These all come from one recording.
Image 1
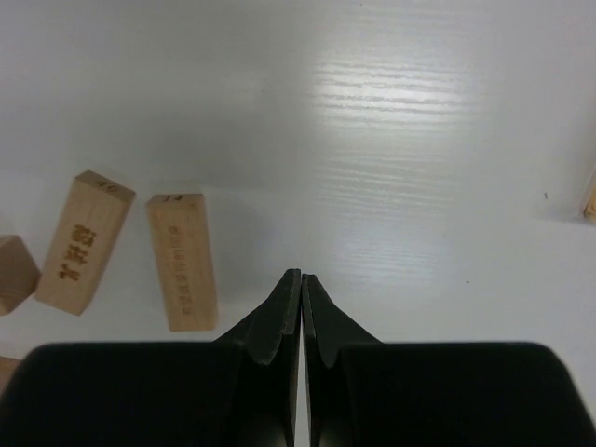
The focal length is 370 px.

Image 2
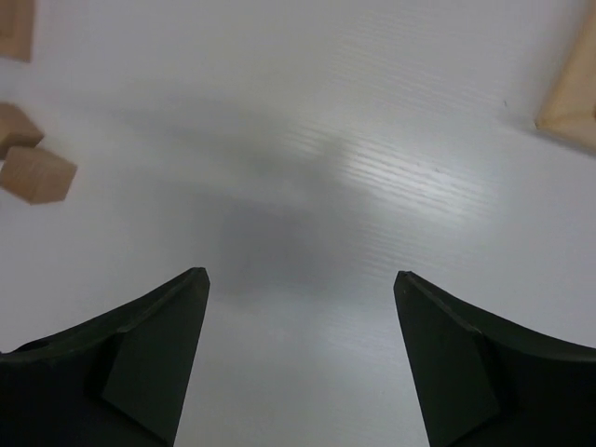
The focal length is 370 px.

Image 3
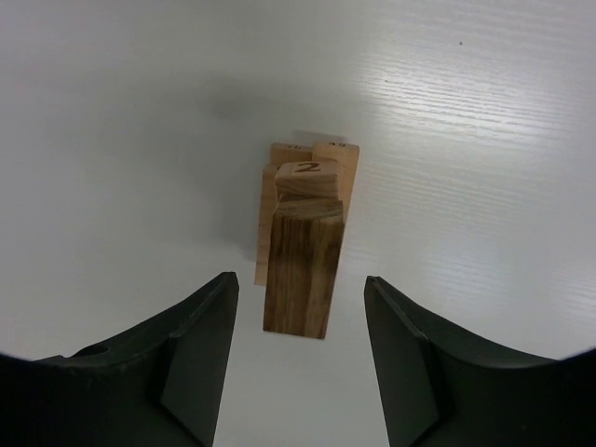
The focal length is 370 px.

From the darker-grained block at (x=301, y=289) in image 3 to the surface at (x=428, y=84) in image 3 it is 13 centimeters.
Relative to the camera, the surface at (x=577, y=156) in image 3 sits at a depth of 21 centimeters.
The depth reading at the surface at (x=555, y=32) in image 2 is 24 centimeters.
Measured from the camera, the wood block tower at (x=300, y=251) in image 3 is 15 centimeters away.
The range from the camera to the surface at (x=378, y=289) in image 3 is 12 centimeters.
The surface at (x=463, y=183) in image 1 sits 19 centimeters from the camera.
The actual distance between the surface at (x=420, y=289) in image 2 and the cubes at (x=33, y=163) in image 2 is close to 26 centimeters.
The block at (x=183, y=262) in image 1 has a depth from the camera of 19 centimeters.
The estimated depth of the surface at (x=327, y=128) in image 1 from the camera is 18 centimeters.
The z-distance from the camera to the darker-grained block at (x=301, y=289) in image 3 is 16 centimeters.
